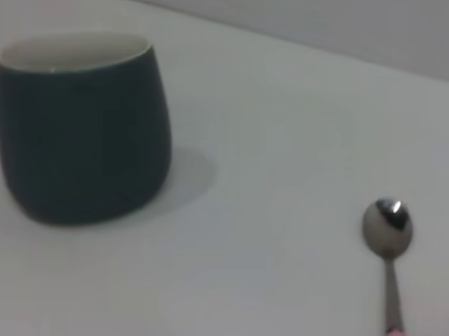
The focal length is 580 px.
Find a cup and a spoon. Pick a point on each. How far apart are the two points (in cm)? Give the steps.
Cup: pixel (84, 131), depth ~ 29.5 cm
Spoon: pixel (386, 224), depth ~ 29.2 cm
Offset across the image ~ 15.9 cm
Depth offset = 29.5 - 29.2 = 0.3 cm
Total distance = sqrt(offset across the image**2 + depth offset**2) = sqrt(15.9**2 + 0.3**2) = 15.9 cm
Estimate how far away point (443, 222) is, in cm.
31.8
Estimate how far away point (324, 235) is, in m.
0.308
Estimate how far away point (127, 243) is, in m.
0.303
